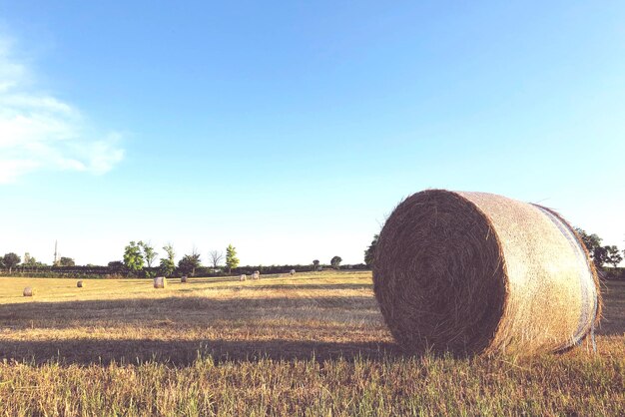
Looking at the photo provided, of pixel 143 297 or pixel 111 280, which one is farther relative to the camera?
pixel 111 280

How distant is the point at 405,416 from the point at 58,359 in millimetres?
4943

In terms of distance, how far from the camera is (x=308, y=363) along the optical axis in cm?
564

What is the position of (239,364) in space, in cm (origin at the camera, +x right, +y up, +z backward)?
(-99, -211, -577)

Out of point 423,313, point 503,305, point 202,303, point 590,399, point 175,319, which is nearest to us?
point 590,399

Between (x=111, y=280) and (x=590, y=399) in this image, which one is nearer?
(x=590, y=399)

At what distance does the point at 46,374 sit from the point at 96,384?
0.80 m

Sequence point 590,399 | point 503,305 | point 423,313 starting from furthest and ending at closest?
point 423,313, point 503,305, point 590,399

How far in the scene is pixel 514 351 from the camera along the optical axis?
20.0 feet

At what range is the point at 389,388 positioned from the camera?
4.75 metres

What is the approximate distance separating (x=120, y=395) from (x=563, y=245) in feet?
21.5

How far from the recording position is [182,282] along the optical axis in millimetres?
44906

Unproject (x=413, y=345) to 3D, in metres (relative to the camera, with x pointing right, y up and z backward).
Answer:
(1.69, -2.29, -7.11)

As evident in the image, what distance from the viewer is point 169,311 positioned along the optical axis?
14281 millimetres

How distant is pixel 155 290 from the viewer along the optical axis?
88.9ft

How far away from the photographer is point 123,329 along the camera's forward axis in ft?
31.3

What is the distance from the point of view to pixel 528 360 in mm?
6121

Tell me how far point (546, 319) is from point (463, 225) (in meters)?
1.78

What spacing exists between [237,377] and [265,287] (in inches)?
906

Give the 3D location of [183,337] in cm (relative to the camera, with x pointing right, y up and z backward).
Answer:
(-254, -254, -838)

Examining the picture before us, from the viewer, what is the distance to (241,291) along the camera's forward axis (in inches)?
926

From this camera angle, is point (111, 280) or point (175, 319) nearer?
point (175, 319)

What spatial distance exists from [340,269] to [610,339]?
64.6 meters
